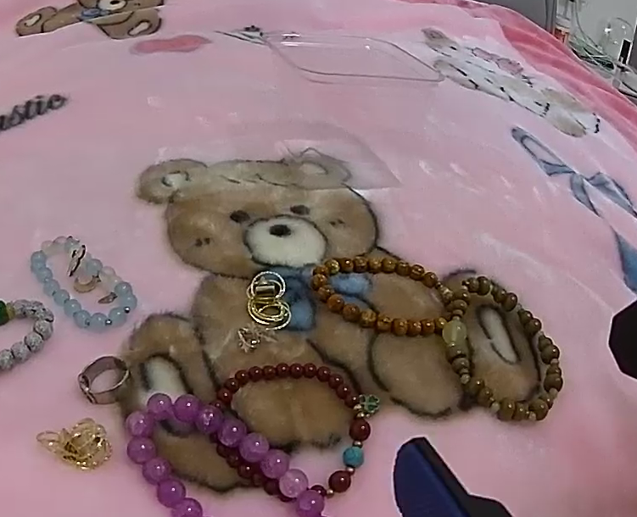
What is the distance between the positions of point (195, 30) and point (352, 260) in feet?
1.34

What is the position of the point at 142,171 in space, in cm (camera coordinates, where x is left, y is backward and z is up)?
(10.7, -31.0, 5.6)

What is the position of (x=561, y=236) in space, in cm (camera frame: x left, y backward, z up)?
(-16.0, -31.5, 1.7)

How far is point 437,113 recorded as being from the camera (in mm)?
427

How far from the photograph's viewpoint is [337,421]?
0.19m

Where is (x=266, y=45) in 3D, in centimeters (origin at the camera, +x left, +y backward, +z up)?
(4.5, -52.1, 22.6)

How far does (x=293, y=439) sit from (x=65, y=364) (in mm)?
96

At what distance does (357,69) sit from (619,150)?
0.30 metres

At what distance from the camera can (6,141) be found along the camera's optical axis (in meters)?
0.32

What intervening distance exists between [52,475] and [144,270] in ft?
0.37

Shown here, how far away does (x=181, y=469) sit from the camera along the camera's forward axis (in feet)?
0.54

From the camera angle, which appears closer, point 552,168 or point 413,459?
point 413,459

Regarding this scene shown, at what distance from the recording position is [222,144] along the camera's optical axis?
352 millimetres

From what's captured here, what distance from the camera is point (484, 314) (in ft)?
0.83

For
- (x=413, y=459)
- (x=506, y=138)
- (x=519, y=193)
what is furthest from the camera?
(x=506, y=138)

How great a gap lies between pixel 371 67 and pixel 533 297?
1.033ft

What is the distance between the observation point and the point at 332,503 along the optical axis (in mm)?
165

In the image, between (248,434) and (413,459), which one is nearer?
(413,459)

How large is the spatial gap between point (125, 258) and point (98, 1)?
1.705 feet

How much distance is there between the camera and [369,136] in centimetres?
38.6

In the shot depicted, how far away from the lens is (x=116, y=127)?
34.6cm

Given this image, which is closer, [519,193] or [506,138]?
[519,193]

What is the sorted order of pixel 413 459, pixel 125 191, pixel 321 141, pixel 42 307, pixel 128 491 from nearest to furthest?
pixel 413 459
pixel 128 491
pixel 42 307
pixel 125 191
pixel 321 141
